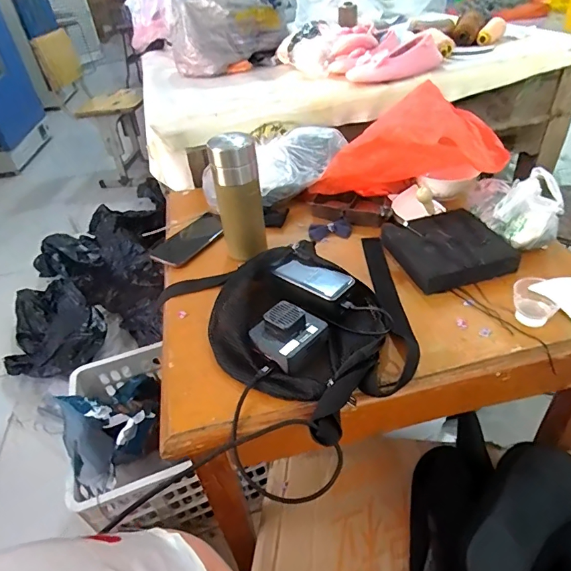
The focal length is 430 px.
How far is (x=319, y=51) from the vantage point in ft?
3.293

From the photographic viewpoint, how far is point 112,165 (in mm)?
2059

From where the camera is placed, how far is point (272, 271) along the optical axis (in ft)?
1.968

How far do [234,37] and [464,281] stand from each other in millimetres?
839

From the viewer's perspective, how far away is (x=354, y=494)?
2.181ft

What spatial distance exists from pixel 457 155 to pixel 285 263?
33.7 cm

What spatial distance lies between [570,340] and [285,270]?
1.203ft

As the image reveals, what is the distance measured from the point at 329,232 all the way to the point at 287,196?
0.117 m

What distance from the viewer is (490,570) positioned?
440 mm

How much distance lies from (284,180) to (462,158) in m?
0.301

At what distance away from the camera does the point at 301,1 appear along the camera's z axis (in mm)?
1416

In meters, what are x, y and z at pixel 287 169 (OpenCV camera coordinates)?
(0.003, -0.217, 0.797)

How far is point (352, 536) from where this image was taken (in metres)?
0.623

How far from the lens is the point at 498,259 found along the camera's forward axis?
1.944ft

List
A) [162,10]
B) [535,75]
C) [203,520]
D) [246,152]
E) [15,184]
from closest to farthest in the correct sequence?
[246,152], [203,520], [535,75], [162,10], [15,184]

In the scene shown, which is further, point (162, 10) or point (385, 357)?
point (162, 10)

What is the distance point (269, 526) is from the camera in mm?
648

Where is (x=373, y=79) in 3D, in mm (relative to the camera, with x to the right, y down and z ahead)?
(187, -437, 905)

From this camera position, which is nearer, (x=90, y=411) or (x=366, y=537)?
(x=366, y=537)

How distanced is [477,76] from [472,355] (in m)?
0.731

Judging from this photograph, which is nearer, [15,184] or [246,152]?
[246,152]

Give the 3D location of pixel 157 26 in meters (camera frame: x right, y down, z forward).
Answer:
(-0.417, -0.846, 1.392)

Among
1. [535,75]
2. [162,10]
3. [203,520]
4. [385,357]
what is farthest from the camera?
[162,10]
